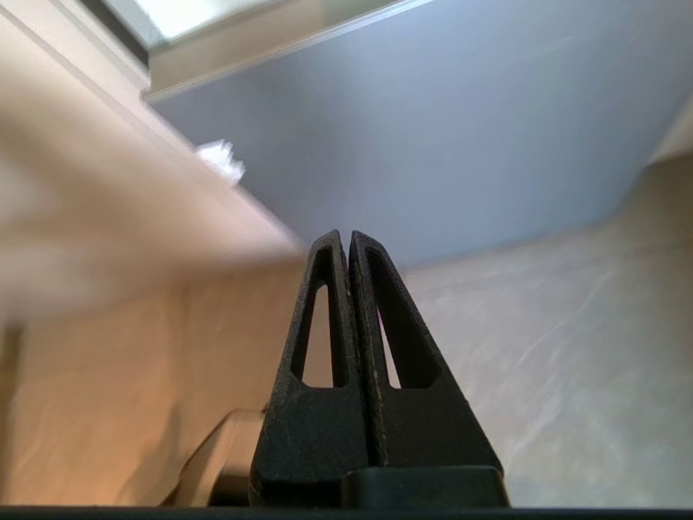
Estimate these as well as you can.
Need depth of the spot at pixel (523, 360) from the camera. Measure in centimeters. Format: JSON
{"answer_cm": 105.8}
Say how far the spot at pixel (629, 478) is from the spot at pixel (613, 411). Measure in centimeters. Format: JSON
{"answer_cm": 12.4}
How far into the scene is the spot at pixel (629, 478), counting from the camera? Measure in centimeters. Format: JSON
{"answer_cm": 95.0}
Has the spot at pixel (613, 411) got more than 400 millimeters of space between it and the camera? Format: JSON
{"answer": true}
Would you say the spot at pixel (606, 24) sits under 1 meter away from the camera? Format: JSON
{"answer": true}
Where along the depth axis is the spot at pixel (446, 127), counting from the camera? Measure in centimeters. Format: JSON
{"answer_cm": 62.6}
